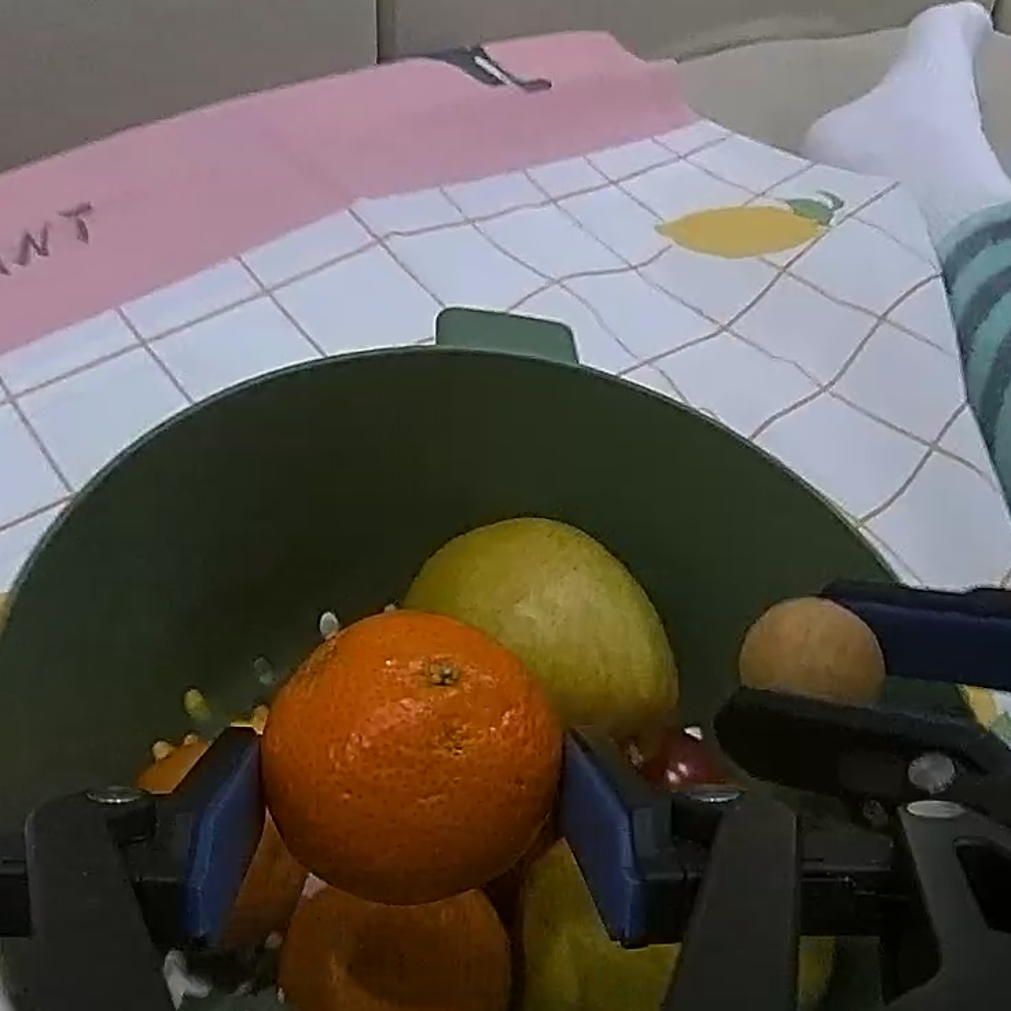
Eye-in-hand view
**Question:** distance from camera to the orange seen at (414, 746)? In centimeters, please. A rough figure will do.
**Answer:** Looks like 13 cm.

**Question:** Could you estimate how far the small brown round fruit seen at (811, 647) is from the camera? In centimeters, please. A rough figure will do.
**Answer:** About 17 cm.

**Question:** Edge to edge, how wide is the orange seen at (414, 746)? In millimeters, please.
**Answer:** Around 40 mm, I'd say.

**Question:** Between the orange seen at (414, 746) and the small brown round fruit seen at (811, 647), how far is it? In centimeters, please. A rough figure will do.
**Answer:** ~8 cm

